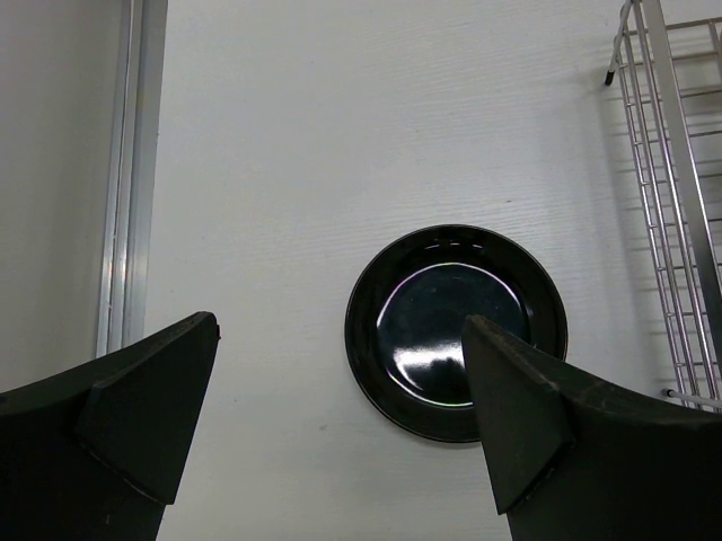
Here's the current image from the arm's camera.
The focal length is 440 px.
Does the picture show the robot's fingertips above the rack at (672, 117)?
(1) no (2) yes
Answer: (1) no
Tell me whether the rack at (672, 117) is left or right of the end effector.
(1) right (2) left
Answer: (1) right
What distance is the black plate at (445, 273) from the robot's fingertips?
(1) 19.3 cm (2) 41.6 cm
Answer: (1) 19.3 cm
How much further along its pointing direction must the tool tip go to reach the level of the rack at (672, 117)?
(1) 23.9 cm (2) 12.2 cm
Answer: (2) 12.2 cm
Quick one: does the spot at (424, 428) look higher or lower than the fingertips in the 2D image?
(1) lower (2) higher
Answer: (1) lower
